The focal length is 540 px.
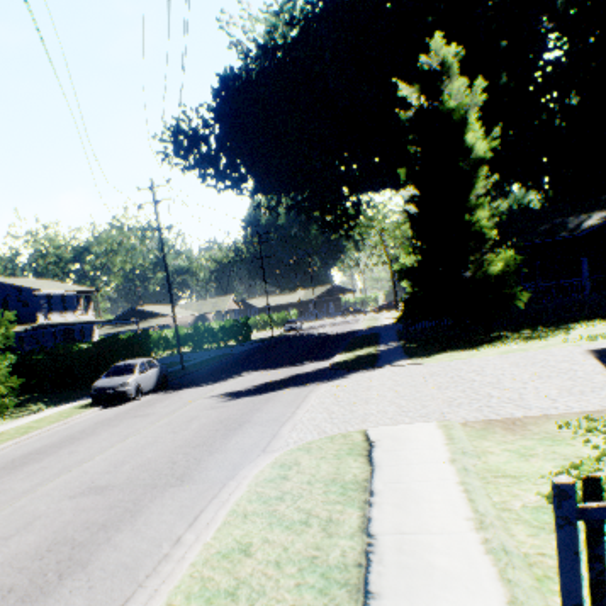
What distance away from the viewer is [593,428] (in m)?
9.53

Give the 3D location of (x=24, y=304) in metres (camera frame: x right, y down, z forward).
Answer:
(-25.42, 0.18, 47.13)

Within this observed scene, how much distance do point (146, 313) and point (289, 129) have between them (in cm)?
3809

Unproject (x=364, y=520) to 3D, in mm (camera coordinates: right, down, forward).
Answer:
(730, 2658, 6415)

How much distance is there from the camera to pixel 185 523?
7176 millimetres

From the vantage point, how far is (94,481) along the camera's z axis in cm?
991

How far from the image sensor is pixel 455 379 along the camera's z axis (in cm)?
1670

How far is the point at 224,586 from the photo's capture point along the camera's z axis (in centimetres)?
503

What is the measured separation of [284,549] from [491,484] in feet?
10.6

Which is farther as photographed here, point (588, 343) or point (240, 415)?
point (588, 343)

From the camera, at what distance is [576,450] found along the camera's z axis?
28.3 feet

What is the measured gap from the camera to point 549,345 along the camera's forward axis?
21882mm

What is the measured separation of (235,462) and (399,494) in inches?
154

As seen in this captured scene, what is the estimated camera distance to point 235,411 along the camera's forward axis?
15911 millimetres

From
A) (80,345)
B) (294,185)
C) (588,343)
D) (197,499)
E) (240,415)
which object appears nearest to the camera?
(197,499)

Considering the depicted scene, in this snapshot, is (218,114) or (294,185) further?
(218,114)

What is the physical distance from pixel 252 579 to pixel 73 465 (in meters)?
7.89

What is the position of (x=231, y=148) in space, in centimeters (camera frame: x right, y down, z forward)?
(-700, -1386, 5305)

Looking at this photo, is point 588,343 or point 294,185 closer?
point 588,343

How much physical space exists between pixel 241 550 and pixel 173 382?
2254 centimetres

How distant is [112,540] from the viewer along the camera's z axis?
267 inches

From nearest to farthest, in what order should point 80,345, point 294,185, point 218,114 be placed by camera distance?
point 80,345 < point 294,185 < point 218,114

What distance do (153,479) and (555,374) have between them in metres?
11.2
